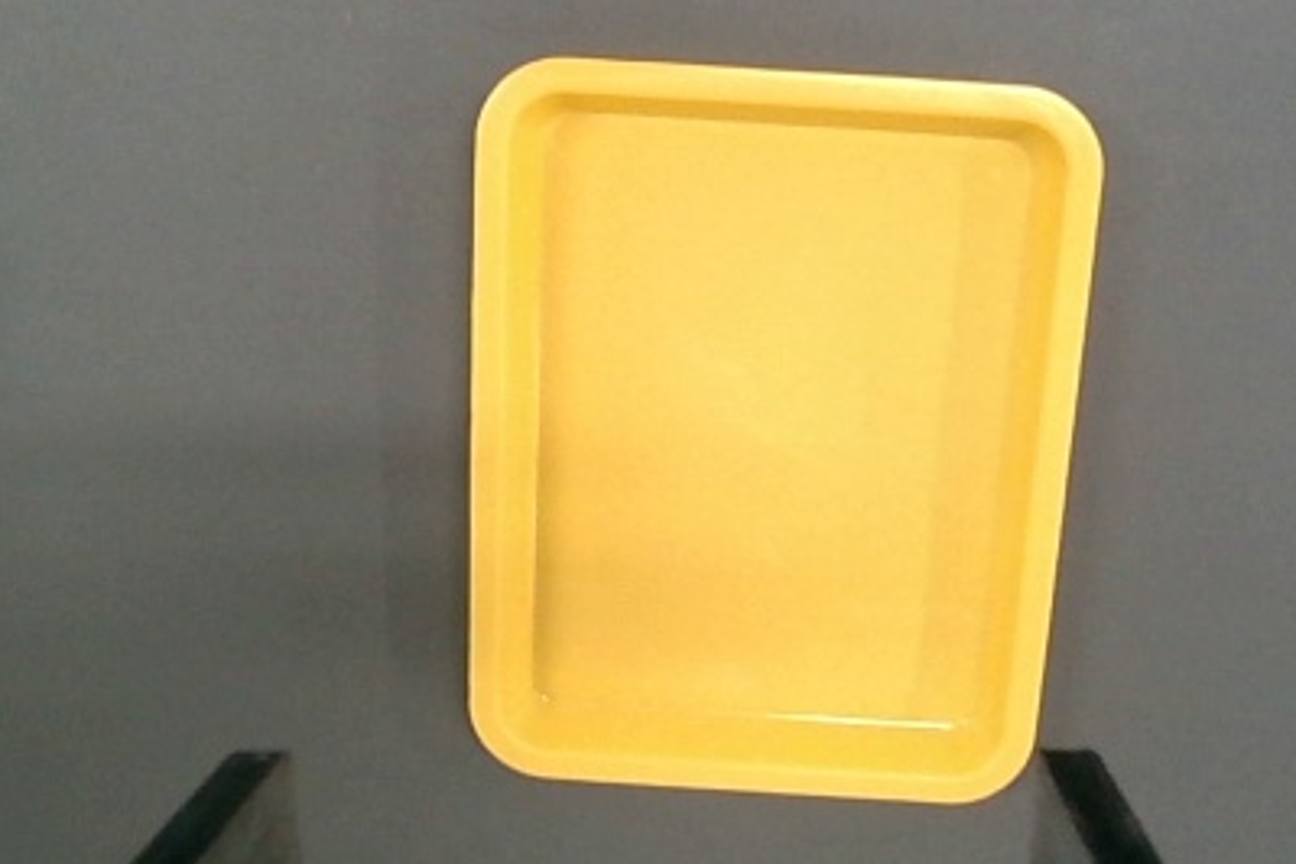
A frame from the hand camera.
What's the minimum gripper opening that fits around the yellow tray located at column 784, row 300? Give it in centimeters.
26.3
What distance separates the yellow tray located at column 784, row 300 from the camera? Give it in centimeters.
56.8
